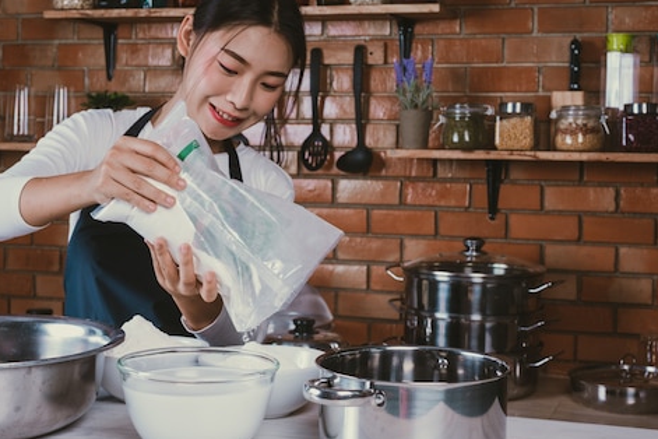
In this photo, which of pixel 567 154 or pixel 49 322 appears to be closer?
pixel 49 322

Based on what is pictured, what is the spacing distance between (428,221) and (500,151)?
36cm

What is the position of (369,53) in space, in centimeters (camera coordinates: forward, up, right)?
(278, 47, 12)

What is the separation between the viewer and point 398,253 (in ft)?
9.19

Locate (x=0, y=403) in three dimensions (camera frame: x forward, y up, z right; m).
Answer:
(1.06, -0.20, -0.35)

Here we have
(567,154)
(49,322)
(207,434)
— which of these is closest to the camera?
(207,434)

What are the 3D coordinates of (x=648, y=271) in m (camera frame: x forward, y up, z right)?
(2.60, -0.14, 0.85)

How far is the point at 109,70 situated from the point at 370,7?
0.90 m

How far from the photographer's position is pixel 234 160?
81.9 inches

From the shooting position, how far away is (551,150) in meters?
2.64

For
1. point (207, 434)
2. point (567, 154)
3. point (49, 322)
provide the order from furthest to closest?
point (567, 154)
point (49, 322)
point (207, 434)

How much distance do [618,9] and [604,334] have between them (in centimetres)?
87

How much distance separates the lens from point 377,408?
1024 mm

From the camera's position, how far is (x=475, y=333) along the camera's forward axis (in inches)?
89.1

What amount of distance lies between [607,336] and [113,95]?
156cm

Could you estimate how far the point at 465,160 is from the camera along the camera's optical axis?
271 centimetres

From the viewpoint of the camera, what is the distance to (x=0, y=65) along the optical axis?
123 inches

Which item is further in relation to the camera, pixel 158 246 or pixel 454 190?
pixel 454 190

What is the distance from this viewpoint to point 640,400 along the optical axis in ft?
7.31

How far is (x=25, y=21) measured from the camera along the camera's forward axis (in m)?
3.10

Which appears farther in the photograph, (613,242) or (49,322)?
(613,242)

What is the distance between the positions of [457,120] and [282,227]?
1457 millimetres

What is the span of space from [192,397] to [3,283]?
89.9 inches
